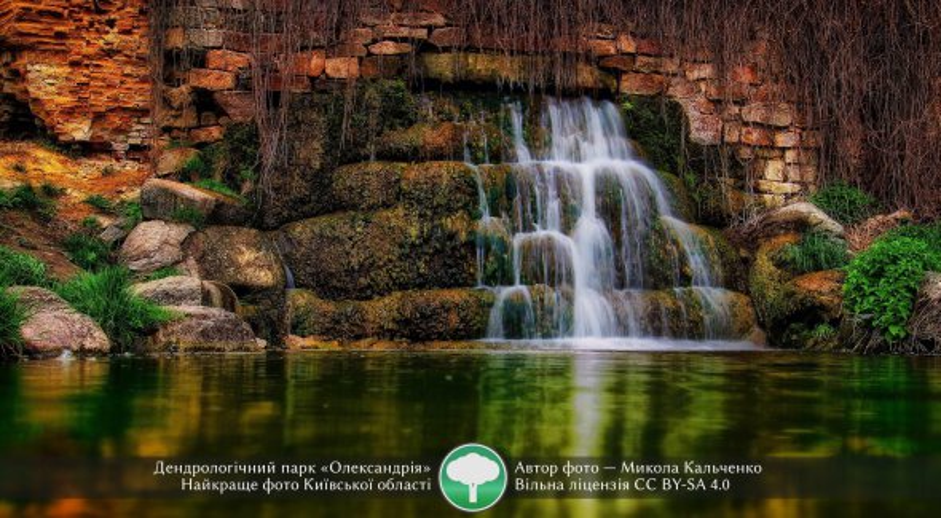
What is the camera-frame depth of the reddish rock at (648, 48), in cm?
1299.2
